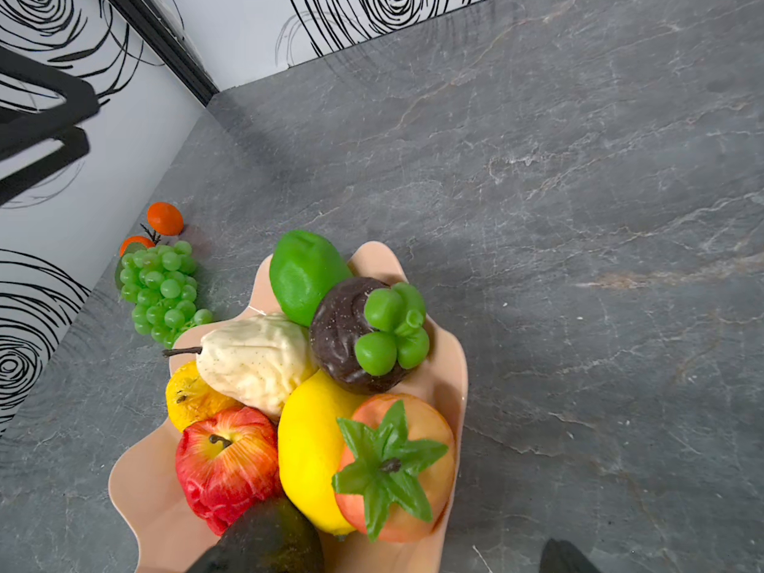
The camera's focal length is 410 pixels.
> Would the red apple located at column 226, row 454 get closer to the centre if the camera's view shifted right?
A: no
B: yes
A
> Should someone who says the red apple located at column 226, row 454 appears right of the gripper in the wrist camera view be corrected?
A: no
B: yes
B
